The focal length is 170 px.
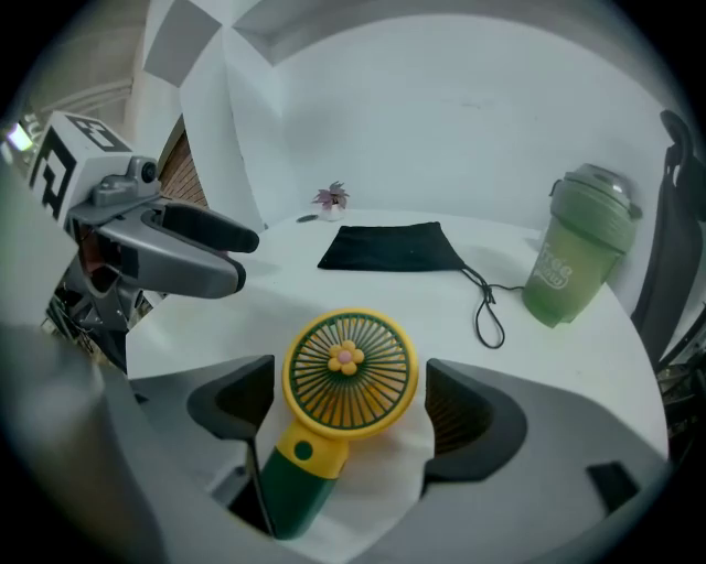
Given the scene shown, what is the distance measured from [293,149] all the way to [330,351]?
0.674 metres

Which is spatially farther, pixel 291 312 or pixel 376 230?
pixel 376 230

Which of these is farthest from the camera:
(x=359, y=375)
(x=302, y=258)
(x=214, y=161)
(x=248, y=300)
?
(x=214, y=161)

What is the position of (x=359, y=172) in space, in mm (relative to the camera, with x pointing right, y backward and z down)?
(19, -470, -335)

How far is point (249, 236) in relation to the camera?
148mm

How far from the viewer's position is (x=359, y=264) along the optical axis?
8.94 inches

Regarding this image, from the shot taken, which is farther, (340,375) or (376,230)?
(376,230)

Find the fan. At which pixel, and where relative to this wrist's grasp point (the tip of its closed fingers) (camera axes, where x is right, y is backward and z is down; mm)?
[350, 369], offset (5, 12, 3)

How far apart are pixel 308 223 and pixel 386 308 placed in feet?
1.173

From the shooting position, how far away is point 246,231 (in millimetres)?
145

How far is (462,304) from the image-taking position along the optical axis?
155mm

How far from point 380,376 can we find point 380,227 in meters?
0.278

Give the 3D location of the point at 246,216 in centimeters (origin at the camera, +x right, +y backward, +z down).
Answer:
(-38.6, -52.4, -22.8)

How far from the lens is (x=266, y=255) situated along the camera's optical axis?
12.02 inches

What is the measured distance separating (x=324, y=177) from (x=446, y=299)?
1.813ft

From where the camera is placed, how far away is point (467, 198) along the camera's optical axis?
38.8cm

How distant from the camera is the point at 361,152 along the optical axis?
428 mm

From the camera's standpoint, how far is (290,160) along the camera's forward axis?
0.520 meters
